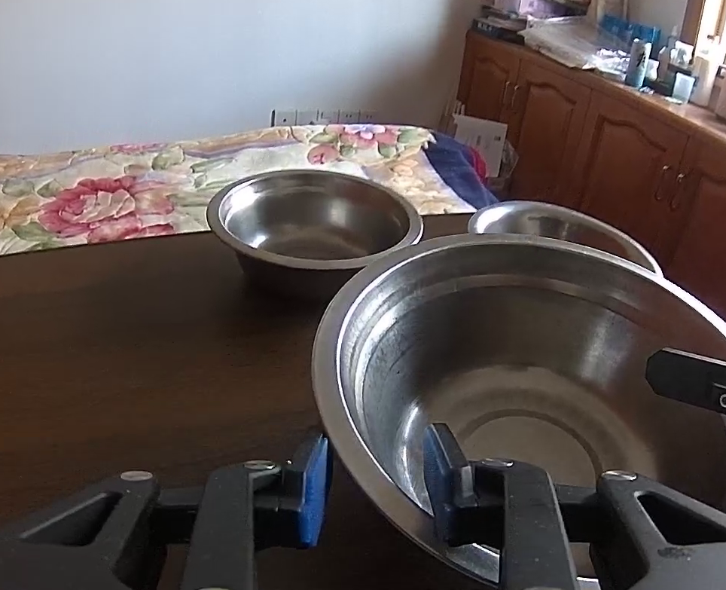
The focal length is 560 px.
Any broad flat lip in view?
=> Yes.
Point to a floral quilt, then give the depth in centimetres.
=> (76, 193), 100.1 centimetres
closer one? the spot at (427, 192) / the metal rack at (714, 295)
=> Not in this picture.
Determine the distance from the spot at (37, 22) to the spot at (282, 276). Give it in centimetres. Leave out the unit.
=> 182.9
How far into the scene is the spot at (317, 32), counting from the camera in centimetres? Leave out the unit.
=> 187.8
